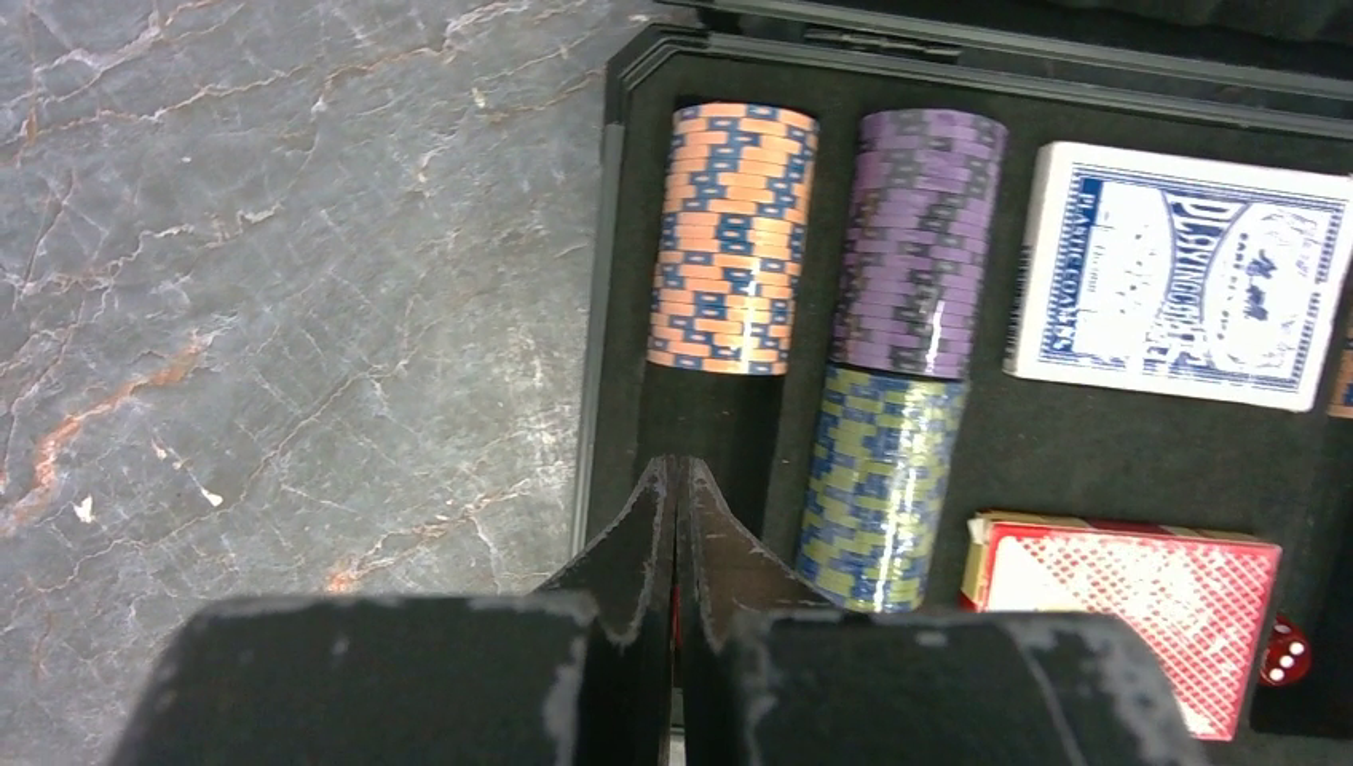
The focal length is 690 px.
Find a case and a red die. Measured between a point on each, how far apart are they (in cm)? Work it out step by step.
Case: pixel (1082, 75), depth ≈ 18.7 cm
Red die: pixel (1285, 669), depth ≈ 22.5 cm
Gap in the image plane ≈ 19.9 cm
Depth gap = 22.5 - 18.7 = 3.8 cm
Straight-line distance = sqrt(gap in the image plane^2 + depth gap^2) = sqrt(19.9^2 + 3.8^2) = 20.3 cm
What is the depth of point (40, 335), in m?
0.242
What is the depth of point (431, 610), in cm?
3.4
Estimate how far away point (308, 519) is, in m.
0.262
